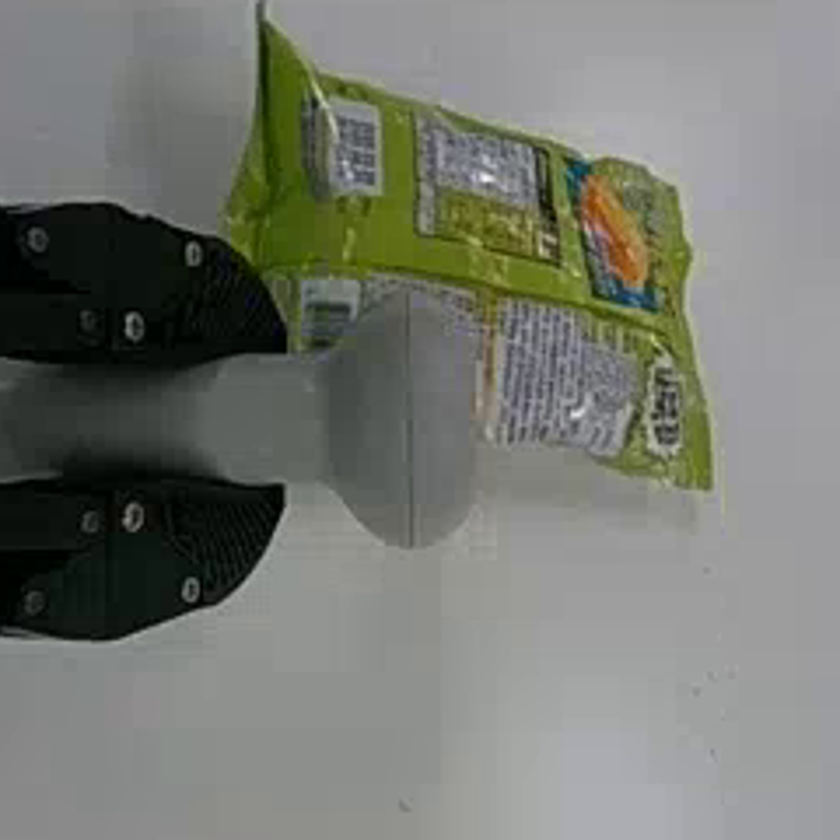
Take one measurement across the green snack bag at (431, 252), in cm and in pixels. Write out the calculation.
Physical size ≈ 21.4 cm
Edges: (239, 179), (691, 351)
Apparent size = √((691 − 239)² + (351 − 179)²) = 484 px
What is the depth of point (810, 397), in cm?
47.4
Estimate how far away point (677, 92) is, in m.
0.472
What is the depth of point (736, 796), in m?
0.380
